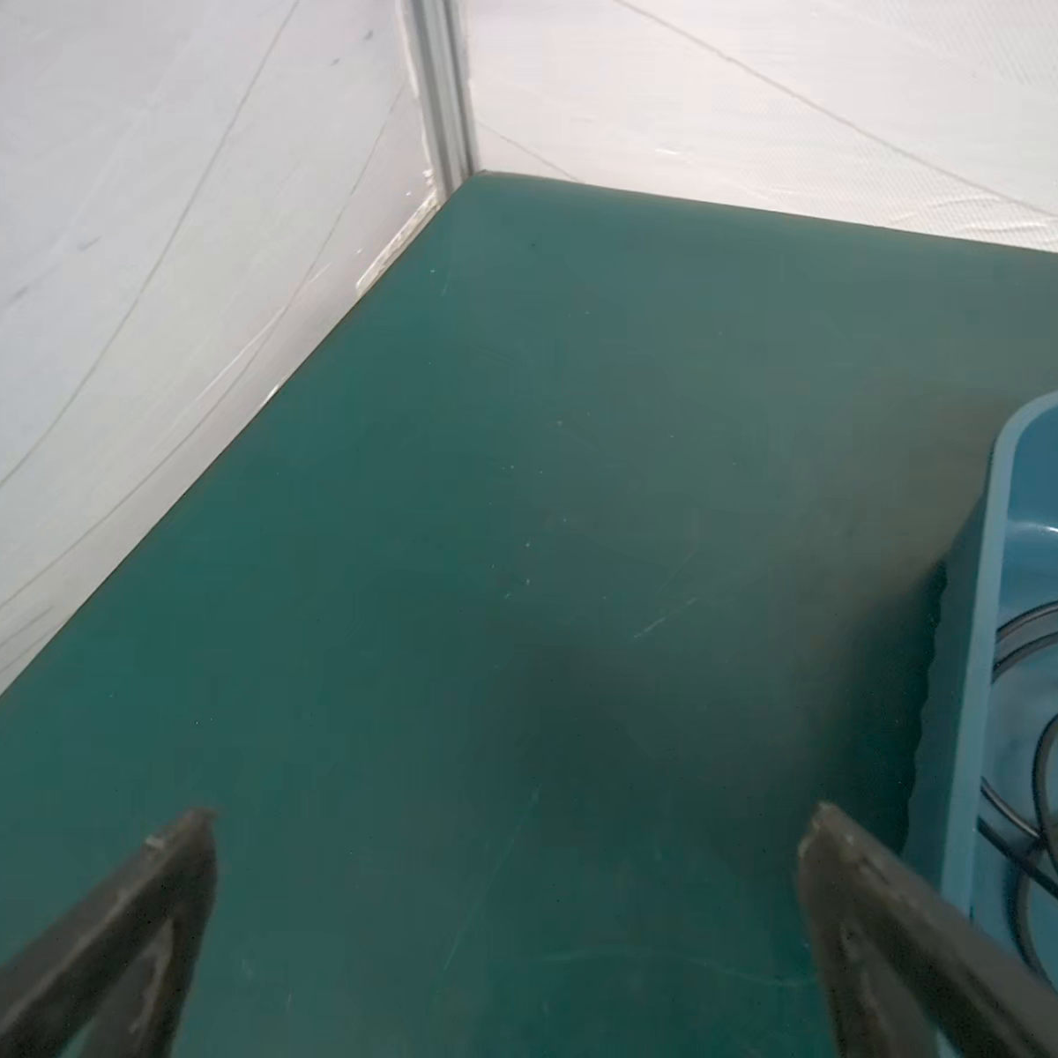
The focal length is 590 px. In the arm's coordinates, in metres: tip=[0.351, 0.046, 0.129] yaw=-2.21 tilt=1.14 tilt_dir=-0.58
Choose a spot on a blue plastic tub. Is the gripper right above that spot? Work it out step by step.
Blue plastic tub: at (967, 687)
Where the gripper would land: (545, 932)
Gap right in the picture ≈ 0.118 m
Gap up in the picture ≈ 0.043 m
Picture right, in the arm's axes = (cos(yaw), sin(yaw)) = (cos(-2.21), sin(-2.21)) = (-0.597, -0.803)
Picture up, in the arm's axes = (-sin(yaw), cos(yaw)) = (0.803, -0.597)
Move = gap right * picture right + gap up * picture up = 0.118 * (-0.597, -0.803) + 0.043 * (0.803, -0.597) = (-0.036, -0.120) m
New position = tip + move = (0.351, 0.046) + (-0.036, -0.120) = (0.315, -0.074) m
Distance to move = sqrt((-0.036)^2 + (-0.120)^2) = 0.125 m
Lined up (within 0.02 m)? 0.125 >= 0.02, so no
